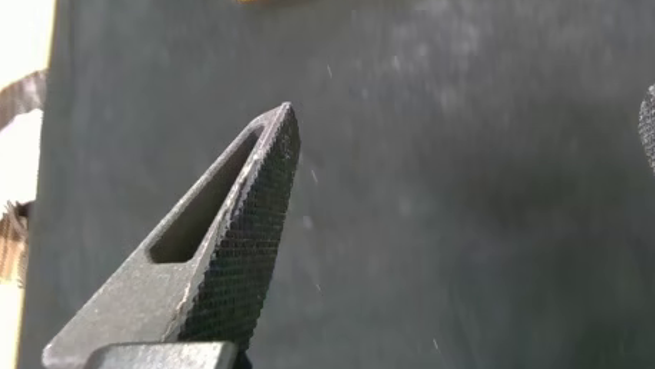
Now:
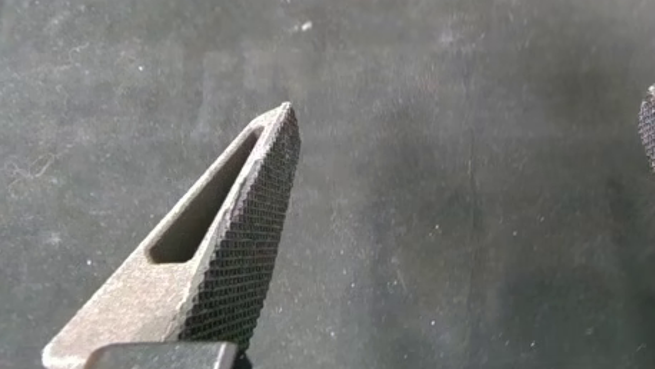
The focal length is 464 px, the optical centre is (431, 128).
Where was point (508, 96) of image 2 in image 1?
[458, 234]
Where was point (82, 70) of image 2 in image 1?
hidden
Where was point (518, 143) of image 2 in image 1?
[473, 268]
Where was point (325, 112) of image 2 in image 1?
[335, 282]
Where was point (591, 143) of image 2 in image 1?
[523, 253]
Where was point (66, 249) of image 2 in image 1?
out of view
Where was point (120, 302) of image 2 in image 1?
on the gripper
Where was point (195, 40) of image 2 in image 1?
hidden
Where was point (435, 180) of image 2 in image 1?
[424, 312]
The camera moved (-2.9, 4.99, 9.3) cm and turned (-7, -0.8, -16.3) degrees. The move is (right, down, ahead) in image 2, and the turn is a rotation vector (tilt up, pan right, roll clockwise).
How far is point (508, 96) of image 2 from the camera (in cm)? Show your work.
Match in image 1: (458, 234)
Lens distortion: small
Without the rotation = (458, 234) rotated by (7, 0.8, 16.3) degrees = (441, 181)
Shift in y = 181 − 96 = 85 px
Pixels from centre = 181 − 128 = 53 px
Depth = (focal length × move down − pixels from centre × move ahead) ÷ shift = (464 × 4.99 − 53 × 9.3) ÷ 85 = (2315.36 − 492.9) ÷ 85 = 1822.46 ÷ 85 = 21.4 cm
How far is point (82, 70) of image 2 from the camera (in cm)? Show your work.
Match in image 1: hidden, so can't triangulate
Estimated depth ≈ 22.8 cm
